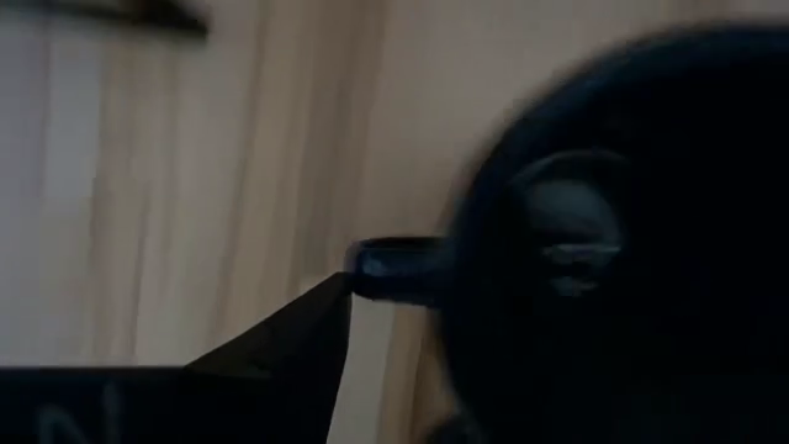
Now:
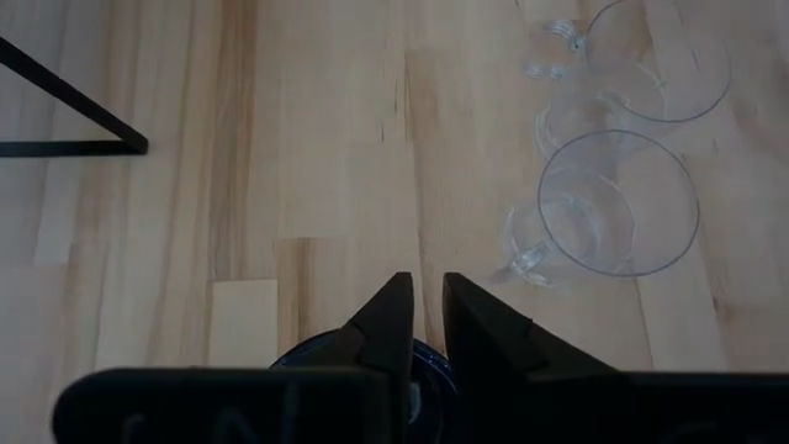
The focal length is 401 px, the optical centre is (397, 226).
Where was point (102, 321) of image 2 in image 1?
[144, 296]
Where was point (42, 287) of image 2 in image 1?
[59, 231]
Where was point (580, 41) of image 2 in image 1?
out of view
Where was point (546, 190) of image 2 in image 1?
out of view
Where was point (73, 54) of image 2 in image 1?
out of view
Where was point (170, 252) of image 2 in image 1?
[241, 212]
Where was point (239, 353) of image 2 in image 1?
hidden
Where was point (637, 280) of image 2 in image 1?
out of view
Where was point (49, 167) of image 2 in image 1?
[52, 33]
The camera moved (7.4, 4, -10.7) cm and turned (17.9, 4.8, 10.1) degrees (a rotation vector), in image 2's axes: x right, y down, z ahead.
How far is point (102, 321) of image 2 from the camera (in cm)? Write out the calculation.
Same point in image 1: (144, 296)
Lens distortion: small
Without the rotation = (144, 296) rotated by (-17.9, -4.8, -10.1) degrees = (86, 506)
Disparity in y = 506 - 321 = 185 px
Pixels from centre = 506 - 226 = 280 px
Depth = (focal length * move down - pixels from centre * move ahead) / disparity = (401 * 4 - 280 * (-10.7)) / 185 = (1604 - (-2996)) / 185 = 4600 / 185 = 24.9 cm
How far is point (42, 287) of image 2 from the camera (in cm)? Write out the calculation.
Same point in image 1: (59, 231)
Lens distortion: small
Without the rotation = (59, 231) rotated by (-17.9, -4.8, -10.1) degrees = (-17, 442)
Disparity in y = 442 - 287 = 155 px
Pixels from centre = 442 - 226 = 216 px
Depth = (focal length * move down - pixels from centre * move ahead) / disparity = (401 * 4 - 216 * (-10.7)) / 155 = (1604 - (-2311.2)) / 155 = 3915.2 / 155 = 25.3 cm
